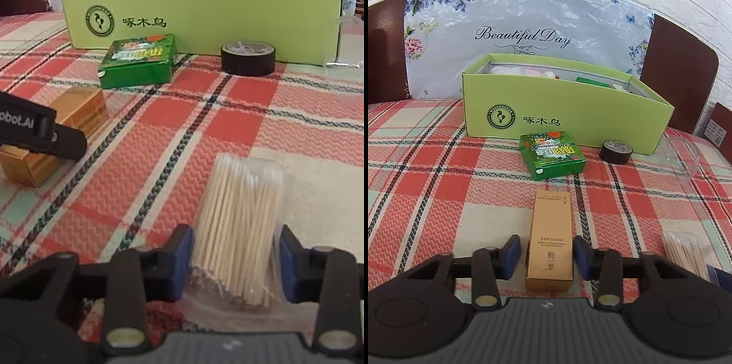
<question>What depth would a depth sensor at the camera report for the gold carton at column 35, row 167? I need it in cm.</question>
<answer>Roughly 20.6 cm.</answer>
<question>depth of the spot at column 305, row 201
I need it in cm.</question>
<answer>Roughly 18.3 cm.</answer>
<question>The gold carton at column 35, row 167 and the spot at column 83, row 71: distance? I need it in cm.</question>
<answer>Roughly 15.2 cm.</answer>
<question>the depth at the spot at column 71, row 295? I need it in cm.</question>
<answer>Roughly 8.0 cm.</answer>
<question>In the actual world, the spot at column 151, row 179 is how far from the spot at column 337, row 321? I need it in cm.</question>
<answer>Roughly 15.4 cm.</answer>
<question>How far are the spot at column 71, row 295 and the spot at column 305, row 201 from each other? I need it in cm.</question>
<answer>Roughly 13.8 cm.</answer>
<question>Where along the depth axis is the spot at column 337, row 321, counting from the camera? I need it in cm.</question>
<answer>Roughly 6.2 cm.</answer>
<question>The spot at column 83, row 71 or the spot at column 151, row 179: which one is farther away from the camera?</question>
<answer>The spot at column 83, row 71.</answer>
